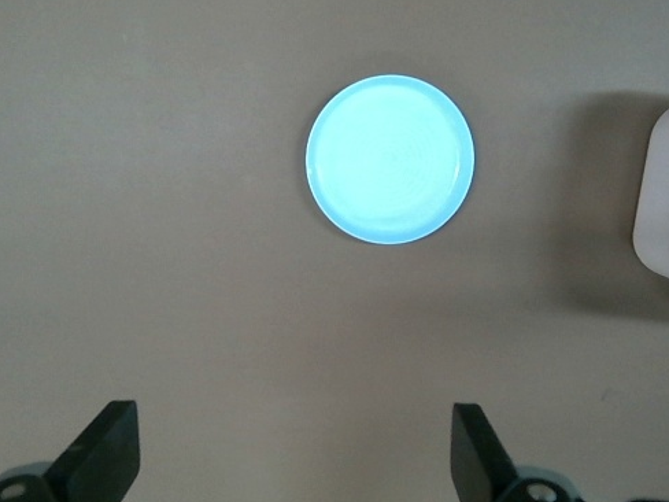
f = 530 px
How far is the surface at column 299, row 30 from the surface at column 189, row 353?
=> 39.4 cm
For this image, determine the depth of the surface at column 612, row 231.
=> 61.7 cm
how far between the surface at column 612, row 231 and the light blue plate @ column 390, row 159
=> 27.2 cm
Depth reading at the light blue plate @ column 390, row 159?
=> 59.7 cm
